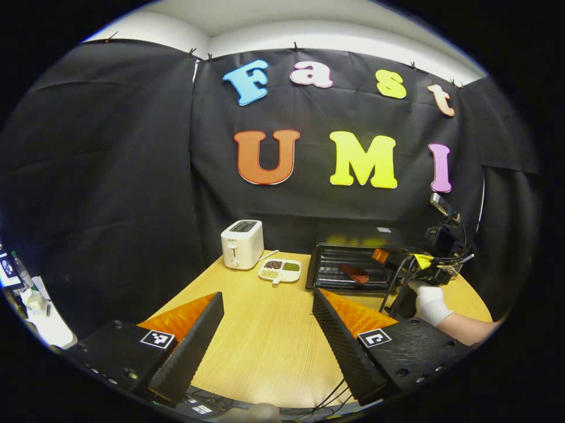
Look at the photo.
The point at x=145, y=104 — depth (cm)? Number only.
51.3
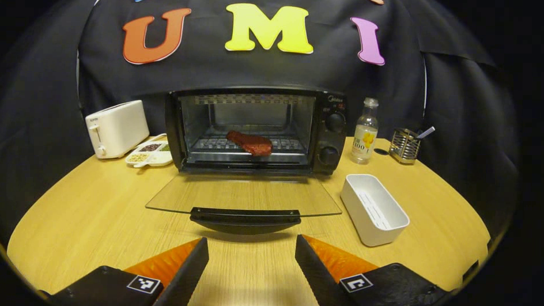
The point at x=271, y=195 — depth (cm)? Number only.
30.1
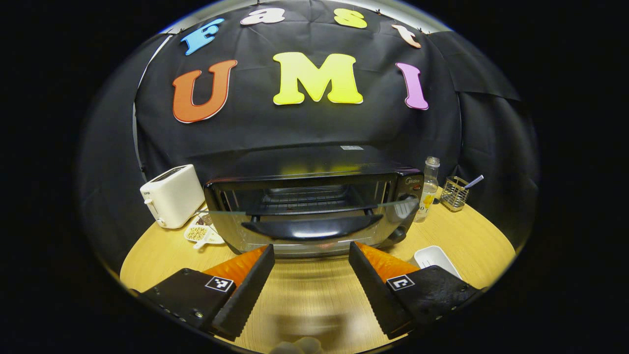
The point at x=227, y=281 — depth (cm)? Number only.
6.4
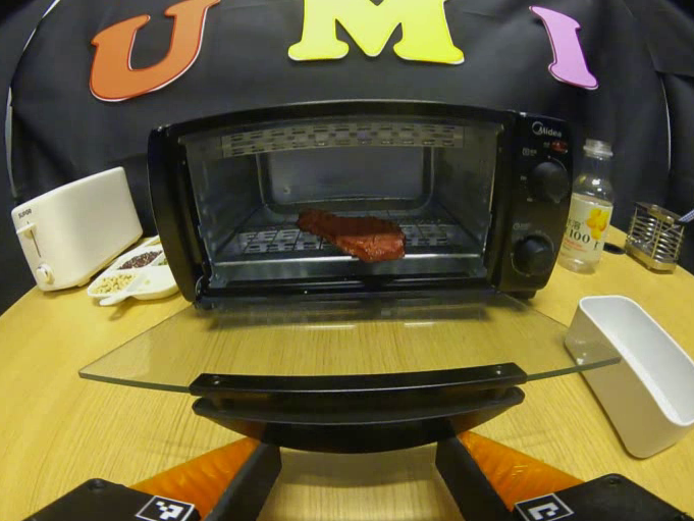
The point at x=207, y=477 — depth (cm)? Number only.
8.3
